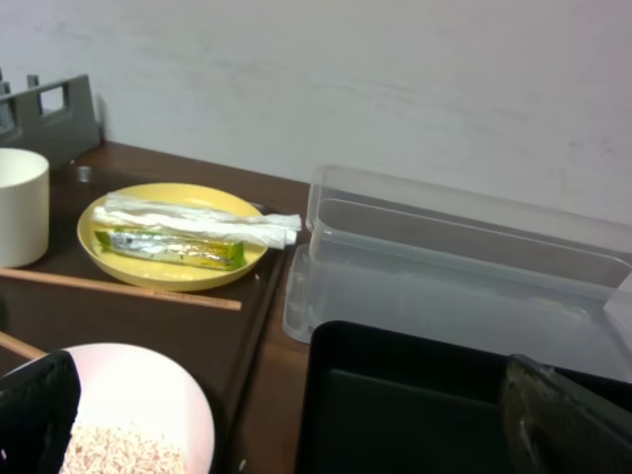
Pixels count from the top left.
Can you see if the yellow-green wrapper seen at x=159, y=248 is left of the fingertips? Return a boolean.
True
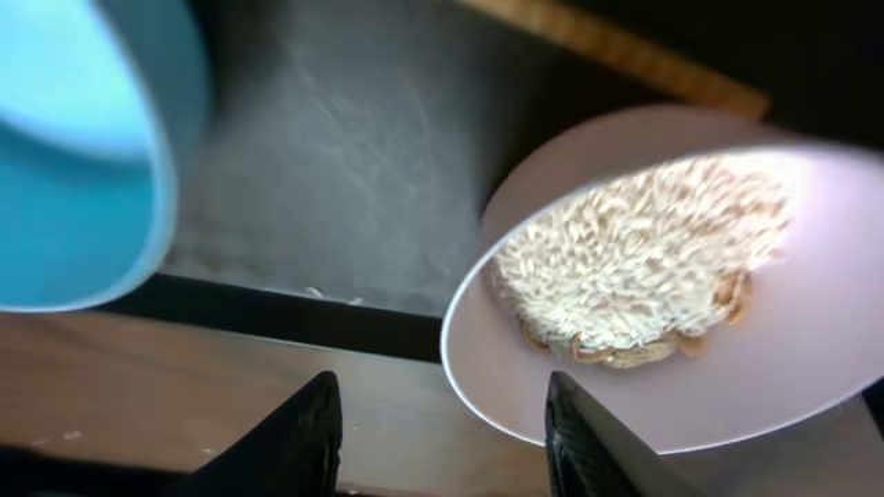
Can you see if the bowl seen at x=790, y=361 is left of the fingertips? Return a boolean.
False
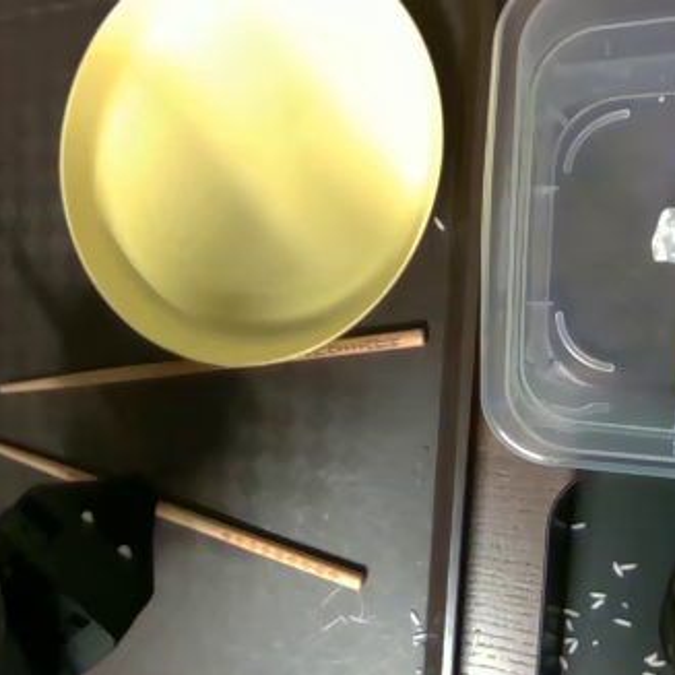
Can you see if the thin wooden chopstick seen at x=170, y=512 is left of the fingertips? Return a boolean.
True
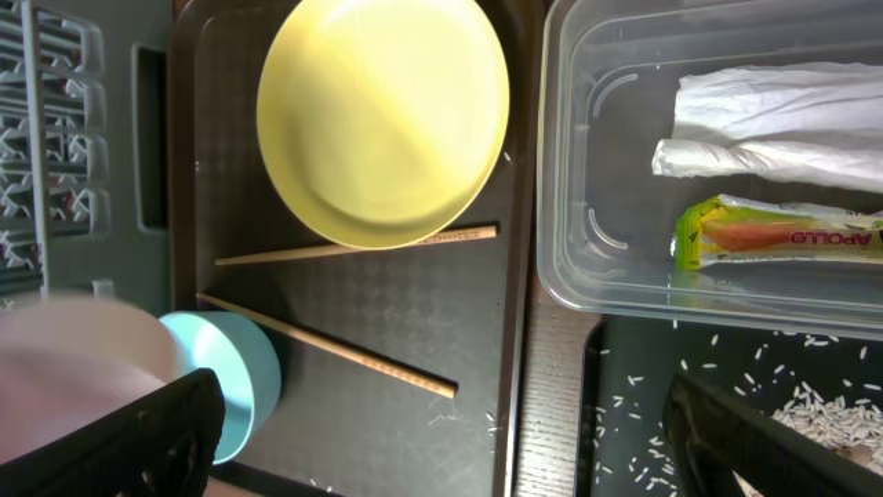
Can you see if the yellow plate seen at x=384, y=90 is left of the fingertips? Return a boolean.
True
